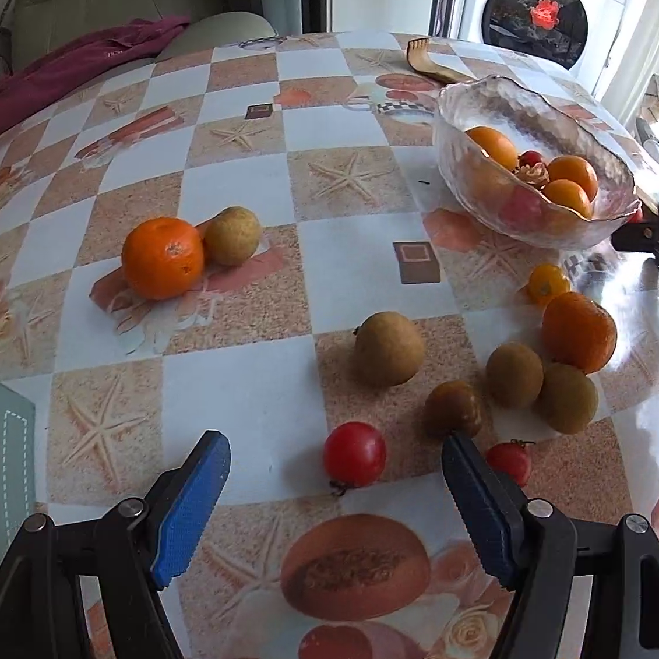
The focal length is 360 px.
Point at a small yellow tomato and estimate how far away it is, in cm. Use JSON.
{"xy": [548, 282], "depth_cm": 14.4}
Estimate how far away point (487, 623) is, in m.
0.097
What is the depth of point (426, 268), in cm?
16.4
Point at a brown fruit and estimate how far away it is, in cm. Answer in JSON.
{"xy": [232, 236], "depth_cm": 14.6}
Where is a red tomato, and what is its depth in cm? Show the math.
Pixel: (354, 454)
Endpoints: (347, 421), (361, 487)
Apparent size = sqrt((361 - 347)^2 + (487 - 421)^2) = 67 px
Actual size: about 2.2 cm
Depth = focal length * actual size / apparent size = 360 * 2.2 / 67 = 11.8 cm
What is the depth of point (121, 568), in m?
0.052
